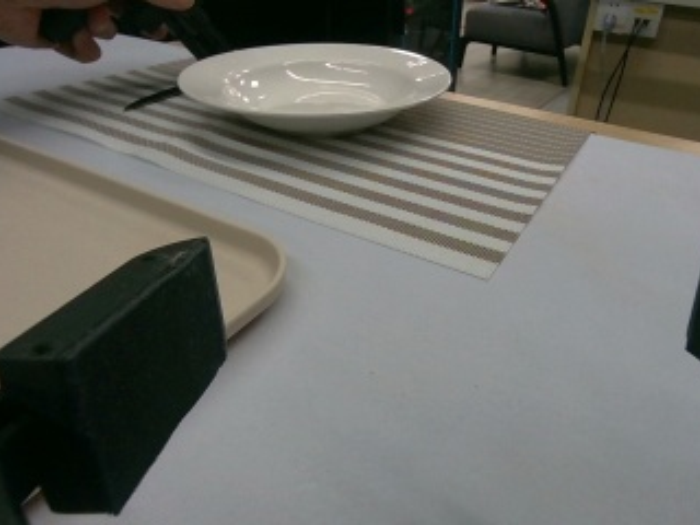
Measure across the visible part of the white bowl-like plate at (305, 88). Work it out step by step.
Physical size ≈ 19.3 cm
Opposite edges: (180, 89), (445, 89)
Apparent size = 445 - 180 = 265 px
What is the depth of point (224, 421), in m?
0.159
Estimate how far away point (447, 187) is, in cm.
30.4
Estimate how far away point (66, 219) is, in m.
0.251
